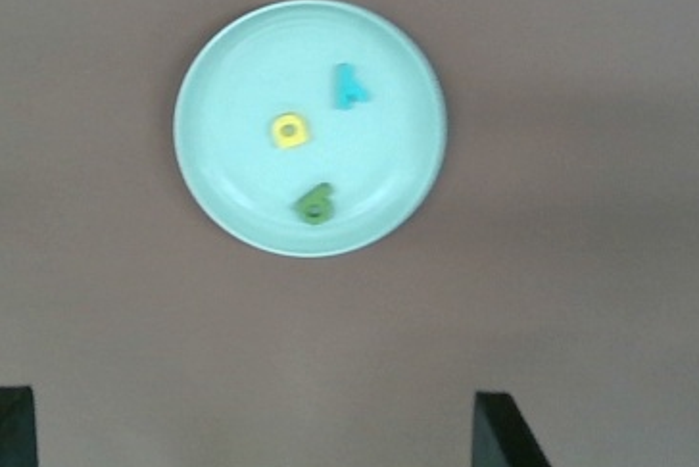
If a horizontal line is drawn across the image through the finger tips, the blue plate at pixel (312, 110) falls above it.
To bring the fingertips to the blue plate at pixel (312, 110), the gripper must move 1.6 centimetres right, 3.3 centimetres up and 40.7 centimetres forward.
